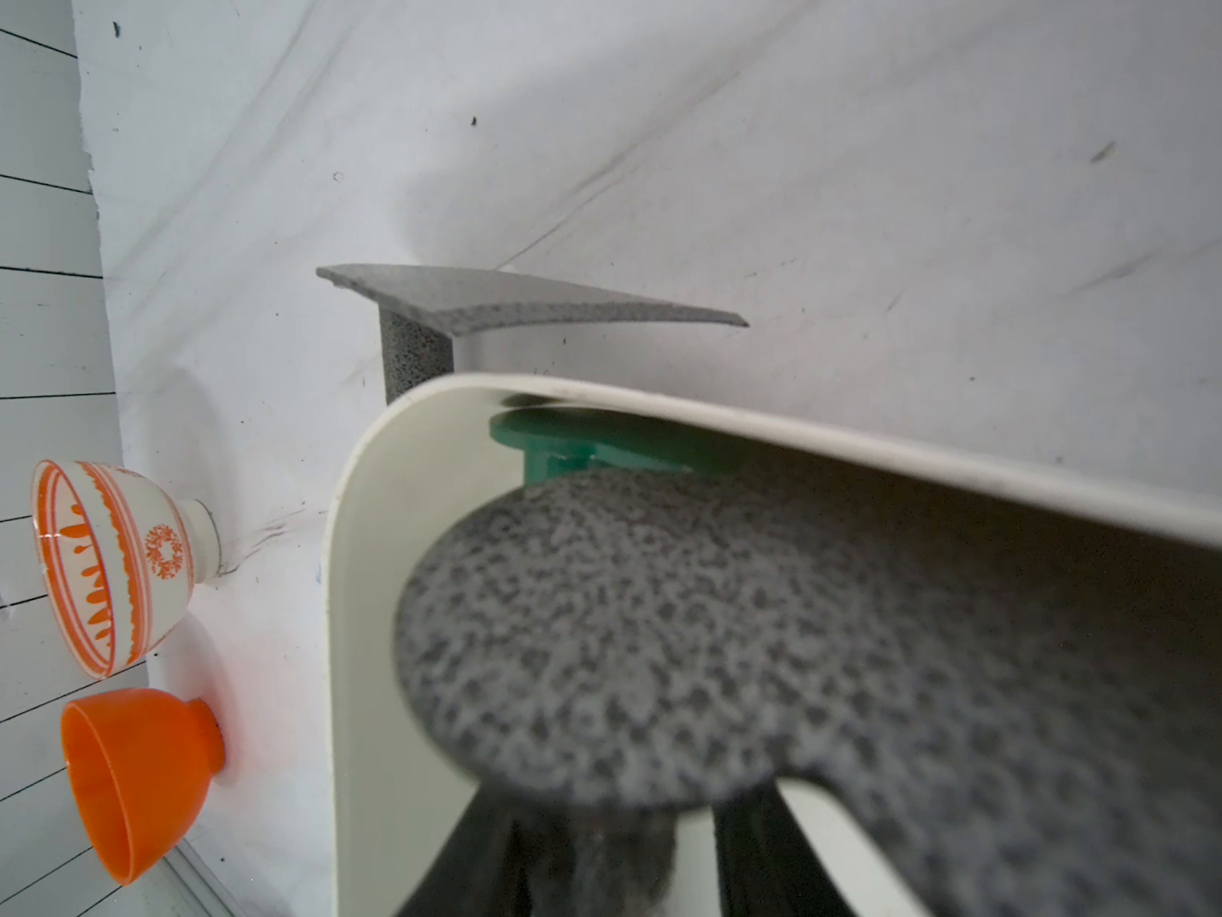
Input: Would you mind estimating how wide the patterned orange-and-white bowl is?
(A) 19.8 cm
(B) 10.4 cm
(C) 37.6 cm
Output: (B)
